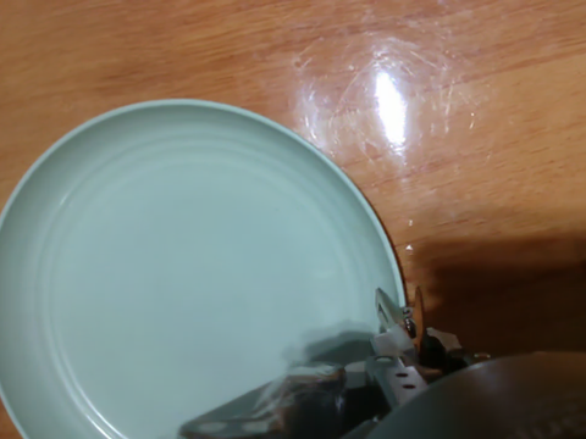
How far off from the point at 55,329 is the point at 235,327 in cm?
9.2

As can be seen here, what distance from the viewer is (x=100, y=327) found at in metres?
0.285

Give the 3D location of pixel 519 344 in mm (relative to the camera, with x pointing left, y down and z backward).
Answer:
(-104, 57, -250)

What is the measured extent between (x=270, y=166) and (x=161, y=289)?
0.083 metres

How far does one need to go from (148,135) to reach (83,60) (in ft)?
0.189

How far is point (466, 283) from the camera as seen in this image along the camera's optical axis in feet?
0.830

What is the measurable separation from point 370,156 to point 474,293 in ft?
0.261

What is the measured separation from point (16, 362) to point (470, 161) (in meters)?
0.238

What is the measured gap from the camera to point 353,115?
25.8cm

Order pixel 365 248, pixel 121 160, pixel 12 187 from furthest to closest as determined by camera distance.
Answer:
1. pixel 12 187
2. pixel 121 160
3. pixel 365 248

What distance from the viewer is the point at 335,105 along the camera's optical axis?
25.9 centimetres

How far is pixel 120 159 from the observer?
0.886 ft

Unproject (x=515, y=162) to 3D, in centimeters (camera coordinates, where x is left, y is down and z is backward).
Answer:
(-10.0, -2.6, -24.5)

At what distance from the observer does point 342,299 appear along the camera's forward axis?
0.851 ft

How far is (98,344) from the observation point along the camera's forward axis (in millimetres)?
286

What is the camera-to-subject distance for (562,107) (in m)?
0.239

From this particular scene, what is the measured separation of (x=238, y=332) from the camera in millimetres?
273

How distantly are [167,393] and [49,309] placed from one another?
73 mm

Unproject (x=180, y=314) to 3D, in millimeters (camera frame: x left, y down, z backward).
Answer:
(56, 47, -278)

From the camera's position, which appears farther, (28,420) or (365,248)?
(28,420)

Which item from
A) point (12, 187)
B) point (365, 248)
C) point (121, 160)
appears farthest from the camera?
point (12, 187)

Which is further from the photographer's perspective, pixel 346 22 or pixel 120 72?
pixel 120 72
